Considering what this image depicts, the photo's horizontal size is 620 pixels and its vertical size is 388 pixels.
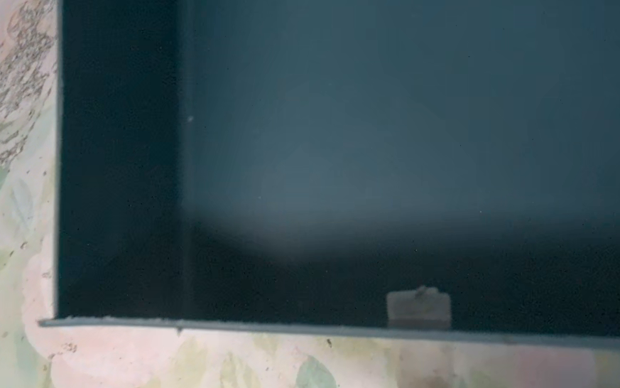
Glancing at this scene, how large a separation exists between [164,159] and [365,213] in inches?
2.79

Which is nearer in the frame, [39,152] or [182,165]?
[182,165]

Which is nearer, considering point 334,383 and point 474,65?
point 474,65

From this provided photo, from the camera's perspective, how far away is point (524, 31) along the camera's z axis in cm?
16.1

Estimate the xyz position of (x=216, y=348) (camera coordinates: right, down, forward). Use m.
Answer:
(-0.048, 0.075, 0.236)

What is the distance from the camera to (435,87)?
164 mm

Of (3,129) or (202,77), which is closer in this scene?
(202,77)

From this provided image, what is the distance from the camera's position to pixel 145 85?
0.509ft

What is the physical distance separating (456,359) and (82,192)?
158 millimetres

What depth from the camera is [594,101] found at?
0.159 meters

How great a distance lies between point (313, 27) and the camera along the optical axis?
0.562ft

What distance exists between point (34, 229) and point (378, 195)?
0.235 meters

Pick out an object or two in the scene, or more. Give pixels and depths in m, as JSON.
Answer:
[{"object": "drawer", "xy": [467, 67], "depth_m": 0.162}]

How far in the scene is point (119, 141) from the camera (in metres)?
0.147

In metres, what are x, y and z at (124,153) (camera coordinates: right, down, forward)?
(-0.058, -0.011, 0.148)

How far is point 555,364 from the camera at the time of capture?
19.0 cm

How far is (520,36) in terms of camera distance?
6.33 inches

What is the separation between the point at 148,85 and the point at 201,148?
0.030 metres
